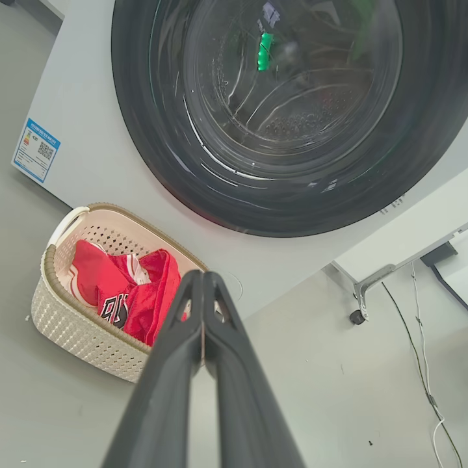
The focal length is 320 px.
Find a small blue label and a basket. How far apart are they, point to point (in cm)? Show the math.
Small blue label: pixel (38, 147), depth ≈ 58.2 cm
Basket: pixel (99, 223), depth ≈ 53.0 cm
Offset in the image plane ≈ 19.7 cm
Depth offset = 58.2 - 53.0 = 5.2 cm
Straight-line distance = sqrt(offset in the image plane^2 + depth offset^2) = sqrt(19.7^2 + 5.2^2) = 20.4 cm
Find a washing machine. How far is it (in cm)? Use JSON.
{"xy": [263, 119], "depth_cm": 52.1}
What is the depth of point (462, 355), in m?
2.246
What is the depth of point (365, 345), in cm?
126.9
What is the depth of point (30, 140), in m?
0.578
